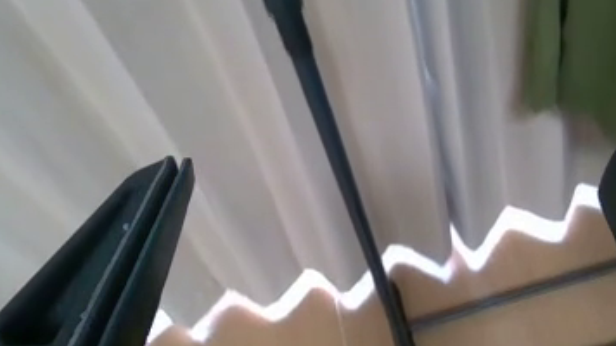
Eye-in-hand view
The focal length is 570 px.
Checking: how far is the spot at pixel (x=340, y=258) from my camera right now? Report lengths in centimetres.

111.5

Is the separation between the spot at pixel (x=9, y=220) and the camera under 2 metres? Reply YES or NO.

YES

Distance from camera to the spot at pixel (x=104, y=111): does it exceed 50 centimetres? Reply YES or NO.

YES

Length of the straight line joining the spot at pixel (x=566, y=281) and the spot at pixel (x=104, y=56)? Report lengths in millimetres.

948

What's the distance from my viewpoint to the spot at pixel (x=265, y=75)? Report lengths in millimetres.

770

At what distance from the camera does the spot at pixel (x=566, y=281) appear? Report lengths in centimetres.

110.8

